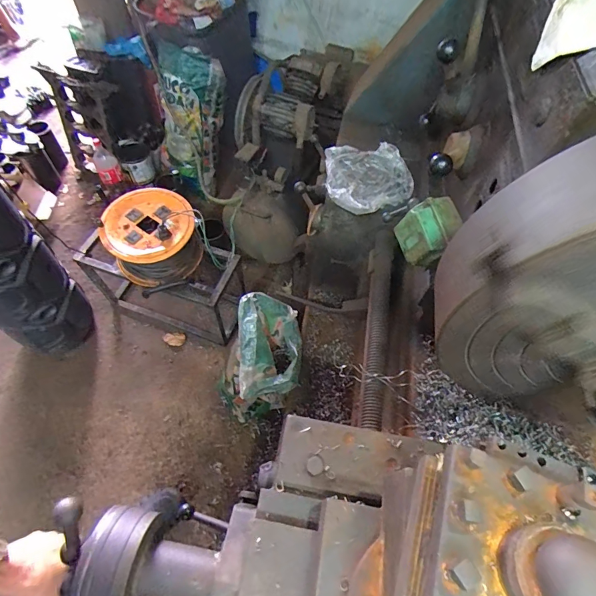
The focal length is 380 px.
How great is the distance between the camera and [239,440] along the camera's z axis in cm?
131.7

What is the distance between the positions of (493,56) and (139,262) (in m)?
0.978

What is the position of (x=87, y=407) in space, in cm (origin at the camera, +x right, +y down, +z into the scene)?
(-75.1, 38.9, 134.7)

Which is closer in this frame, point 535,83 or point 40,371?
point 535,83

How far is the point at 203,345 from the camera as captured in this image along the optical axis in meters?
1.468

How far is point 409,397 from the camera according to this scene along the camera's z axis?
71.5cm

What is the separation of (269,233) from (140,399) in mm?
761

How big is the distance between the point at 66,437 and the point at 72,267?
0.654 meters

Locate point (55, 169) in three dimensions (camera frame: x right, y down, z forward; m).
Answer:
(-1.117, -0.595, 1.739)

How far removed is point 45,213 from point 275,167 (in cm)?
107.2

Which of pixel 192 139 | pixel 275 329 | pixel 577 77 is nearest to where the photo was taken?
pixel 577 77

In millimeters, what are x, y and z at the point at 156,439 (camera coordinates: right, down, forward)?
(-489, 489, 1303)

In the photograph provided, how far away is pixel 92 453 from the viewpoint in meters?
1.302

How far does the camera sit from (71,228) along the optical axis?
1668 mm

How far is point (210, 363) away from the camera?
4.708 feet

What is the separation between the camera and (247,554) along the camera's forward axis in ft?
1.419

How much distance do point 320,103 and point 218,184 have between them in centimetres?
58.9

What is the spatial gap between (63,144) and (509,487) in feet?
7.049

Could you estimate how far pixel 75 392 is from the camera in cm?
137.9

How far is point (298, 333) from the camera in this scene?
1072mm

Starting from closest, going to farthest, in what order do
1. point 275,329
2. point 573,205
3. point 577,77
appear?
point 573,205
point 577,77
point 275,329

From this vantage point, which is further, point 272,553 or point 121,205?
point 121,205

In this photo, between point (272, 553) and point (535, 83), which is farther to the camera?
point (535, 83)
